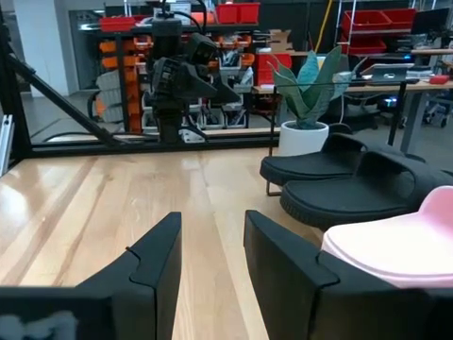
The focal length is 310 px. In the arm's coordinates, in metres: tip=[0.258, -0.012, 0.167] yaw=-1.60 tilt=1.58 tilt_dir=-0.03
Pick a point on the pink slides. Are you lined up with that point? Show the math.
Pink slides: at (417, 246)
Where the gripper would land, going straight down: below the picture
Error right in the picture ≈ 0.179 m
Error up in the picture ≈ 0.116 m
Picture right, in the arm's axes = (cos(yaw), sin(yaw)) = (cos(-1.60), sin(-1.60)) = (-0.029, -1.000)
Picture up, in the arm's axes = (-sin(yaw), cos(yaw)) = (1.000, -0.029)
Move = error right × picture right + error up × picture up = 0.179 × (-0.029, -1.000) + 0.116 × (1.000, -0.029) = (0.111, -0.182) m
New position = tip + move = (0.258, -0.012) + (0.111, -0.182) = (0.369, -0.194) m
Length of the move = √(0.111² + (-0.182)²) = 0.213 m
Lined up (within 0.02 m)? 0.213 ≥ 0.02, so no
